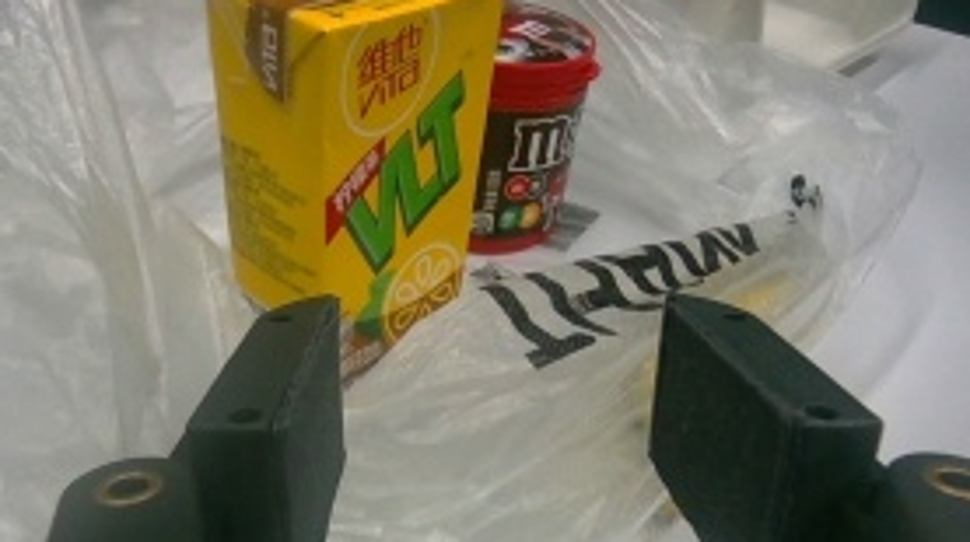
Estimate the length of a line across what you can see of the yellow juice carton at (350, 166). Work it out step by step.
Real size: about 7.3 cm
Edge pixels: (225, 176), (476, 156)
Size in pixels = sqrt((476 - 225)^2 + (176 - 156)^2) = 252 px
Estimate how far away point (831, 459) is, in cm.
7.2
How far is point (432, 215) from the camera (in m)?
0.224
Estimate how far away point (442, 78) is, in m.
0.197
